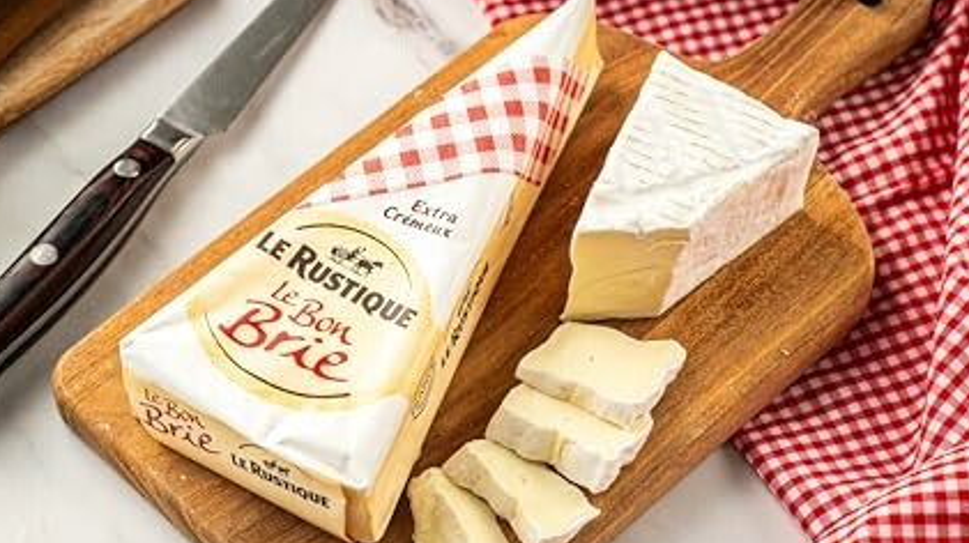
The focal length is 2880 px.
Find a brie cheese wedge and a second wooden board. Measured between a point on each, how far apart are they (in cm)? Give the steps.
Brie cheese wedge: at (684, 194), depth ≈ 86.8 cm
Second wooden board: at (525, 304), depth ≈ 89.1 cm
Gap in the image plane ≈ 5.8 cm
Depth gap = 89.1 − 86.8 = 2.3 cm
Straight-line distance = √(gap in the image plane² + depth gap²) = √(5.8² + 2.3²) = 6.2 cm
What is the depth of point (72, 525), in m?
0.86
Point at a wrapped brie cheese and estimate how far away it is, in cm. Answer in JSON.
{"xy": [364, 293], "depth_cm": 84.5}
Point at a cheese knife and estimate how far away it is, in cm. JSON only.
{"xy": [120, 196], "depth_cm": 89.9}
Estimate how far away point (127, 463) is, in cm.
85.5
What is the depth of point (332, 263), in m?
0.85
